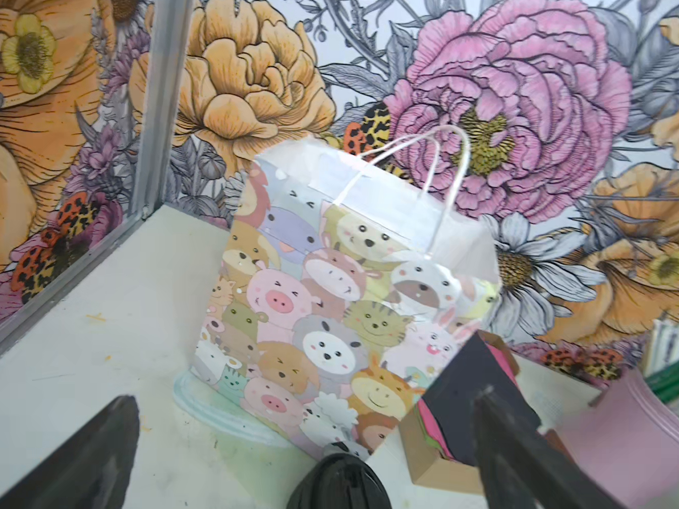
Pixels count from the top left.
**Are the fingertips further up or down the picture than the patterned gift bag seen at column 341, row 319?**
down

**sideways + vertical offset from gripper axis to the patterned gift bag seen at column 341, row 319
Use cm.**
2.8 centimeters right and 11.2 centimeters down

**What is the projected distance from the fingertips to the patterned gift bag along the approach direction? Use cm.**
16.2 centimeters

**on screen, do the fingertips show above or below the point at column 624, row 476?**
above

